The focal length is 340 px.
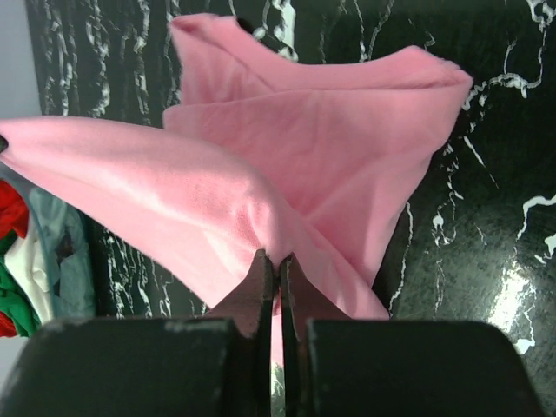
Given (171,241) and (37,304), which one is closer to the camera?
(171,241)

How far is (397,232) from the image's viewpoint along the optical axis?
0.721 feet

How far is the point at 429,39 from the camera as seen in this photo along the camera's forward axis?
183 mm

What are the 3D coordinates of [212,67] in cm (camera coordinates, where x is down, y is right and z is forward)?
(-11.9, -5.7, 27.7)

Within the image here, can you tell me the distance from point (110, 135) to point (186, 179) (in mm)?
61

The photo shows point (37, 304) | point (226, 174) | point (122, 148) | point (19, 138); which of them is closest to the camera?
point (226, 174)

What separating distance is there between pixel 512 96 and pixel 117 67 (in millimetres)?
393

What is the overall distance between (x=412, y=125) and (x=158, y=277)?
368 millimetres

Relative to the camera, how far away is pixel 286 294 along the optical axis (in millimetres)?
93

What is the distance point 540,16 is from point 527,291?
135 mm

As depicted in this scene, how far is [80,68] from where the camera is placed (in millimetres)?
451

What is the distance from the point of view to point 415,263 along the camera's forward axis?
0.710 ft

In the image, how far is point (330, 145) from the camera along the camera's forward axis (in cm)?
22.3

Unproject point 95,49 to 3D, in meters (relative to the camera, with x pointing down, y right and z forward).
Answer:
(-0.200, -0.230, 0.415)

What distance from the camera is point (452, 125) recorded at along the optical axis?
0.588 ft

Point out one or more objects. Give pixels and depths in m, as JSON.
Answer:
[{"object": "pink shirt", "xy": [330, 148], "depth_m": 0.223}]

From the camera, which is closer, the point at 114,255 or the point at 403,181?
the point at 403,181

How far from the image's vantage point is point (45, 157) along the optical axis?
205 millimetres
